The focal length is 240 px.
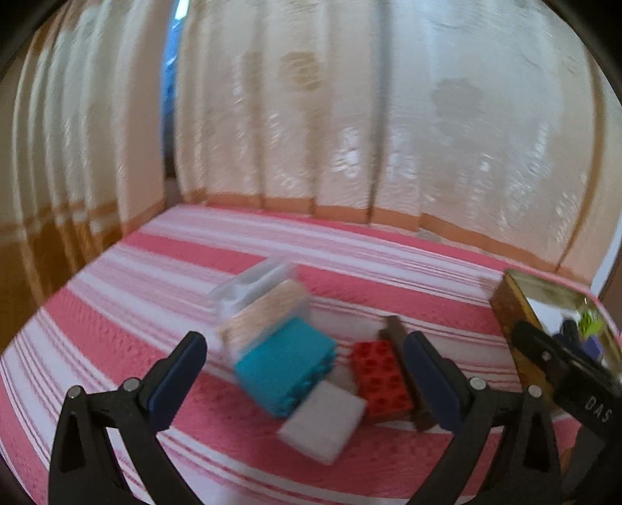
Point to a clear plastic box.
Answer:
(260, 299)

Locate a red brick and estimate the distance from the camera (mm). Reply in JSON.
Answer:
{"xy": [379, 377], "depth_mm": 145}

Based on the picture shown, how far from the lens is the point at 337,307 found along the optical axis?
23.2 centimetres

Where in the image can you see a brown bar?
(408,373)

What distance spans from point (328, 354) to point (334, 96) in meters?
0.34

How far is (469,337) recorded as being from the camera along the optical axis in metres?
0.20

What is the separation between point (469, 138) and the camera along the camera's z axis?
0.907 feet

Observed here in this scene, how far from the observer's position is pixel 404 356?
3.97 inches

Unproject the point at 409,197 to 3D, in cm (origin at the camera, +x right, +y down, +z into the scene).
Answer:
(17.1, -11.2, 35.0)

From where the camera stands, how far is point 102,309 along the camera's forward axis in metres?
0.19

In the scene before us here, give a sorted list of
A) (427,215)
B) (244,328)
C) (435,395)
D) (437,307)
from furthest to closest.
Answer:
(427,215), (437,307), (244,328), (435,395)

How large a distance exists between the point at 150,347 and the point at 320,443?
0.513ft

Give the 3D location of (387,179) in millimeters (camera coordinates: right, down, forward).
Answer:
(132, -138, 344)

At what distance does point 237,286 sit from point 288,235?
0.20m

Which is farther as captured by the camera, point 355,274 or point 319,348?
point 355,274

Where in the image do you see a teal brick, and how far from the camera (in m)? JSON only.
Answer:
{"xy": [285, 367], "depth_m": 0.137}

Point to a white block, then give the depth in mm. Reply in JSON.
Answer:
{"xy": [324, 425], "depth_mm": 116}

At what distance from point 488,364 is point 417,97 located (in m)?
0.35

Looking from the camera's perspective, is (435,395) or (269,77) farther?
(269,77)

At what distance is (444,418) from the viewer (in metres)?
0.06

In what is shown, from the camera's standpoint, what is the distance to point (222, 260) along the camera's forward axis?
28.8cm

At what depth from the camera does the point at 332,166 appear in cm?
35.7

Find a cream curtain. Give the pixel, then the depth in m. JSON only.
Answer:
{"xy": [350, 116], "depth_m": 0.296}
